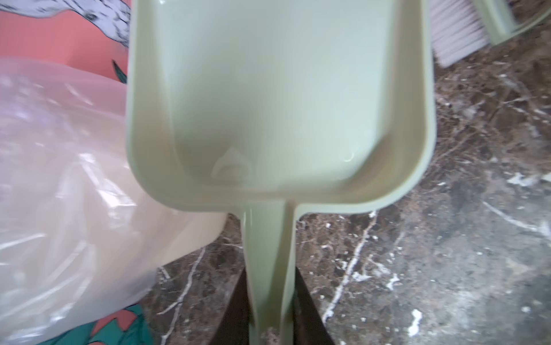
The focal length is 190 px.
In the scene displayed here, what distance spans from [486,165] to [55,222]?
0.38 metres

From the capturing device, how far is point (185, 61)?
0.320 ft

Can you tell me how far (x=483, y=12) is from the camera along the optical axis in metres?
0.16

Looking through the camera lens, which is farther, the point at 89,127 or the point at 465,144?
the point at 465,144

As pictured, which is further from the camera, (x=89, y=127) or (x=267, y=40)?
(x=89, y=127)

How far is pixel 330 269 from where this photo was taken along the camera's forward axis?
274mm

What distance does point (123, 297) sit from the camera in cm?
17.6

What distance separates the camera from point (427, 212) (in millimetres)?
227

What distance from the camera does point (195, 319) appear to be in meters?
0.39

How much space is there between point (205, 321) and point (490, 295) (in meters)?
0.42

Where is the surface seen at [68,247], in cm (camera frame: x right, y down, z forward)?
(-14.0, 5.2, 13.4)

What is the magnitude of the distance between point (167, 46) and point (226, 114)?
4.3cm

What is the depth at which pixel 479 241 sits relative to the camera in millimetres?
205

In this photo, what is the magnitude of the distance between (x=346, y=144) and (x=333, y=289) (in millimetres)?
254

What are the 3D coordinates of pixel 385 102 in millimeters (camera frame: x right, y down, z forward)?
(51, -26, 85)

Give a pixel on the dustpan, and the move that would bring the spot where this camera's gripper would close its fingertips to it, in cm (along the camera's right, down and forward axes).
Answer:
(268, 89), offset (0.0, -8.6, 0.0)

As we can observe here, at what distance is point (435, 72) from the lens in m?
0.23

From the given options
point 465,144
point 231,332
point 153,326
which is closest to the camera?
point 231,332
